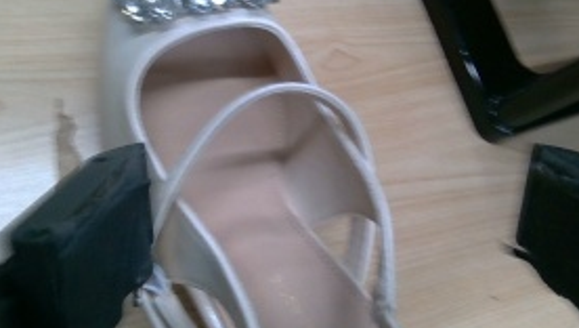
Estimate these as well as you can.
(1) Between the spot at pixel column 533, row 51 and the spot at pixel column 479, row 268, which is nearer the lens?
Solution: spot at pixel column 479, row 268
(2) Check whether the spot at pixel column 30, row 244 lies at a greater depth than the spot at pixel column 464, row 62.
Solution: no
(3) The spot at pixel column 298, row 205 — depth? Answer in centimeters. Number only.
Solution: 18.4
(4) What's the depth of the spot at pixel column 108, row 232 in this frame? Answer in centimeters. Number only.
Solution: 7.3
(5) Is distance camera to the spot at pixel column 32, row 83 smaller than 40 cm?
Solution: yes
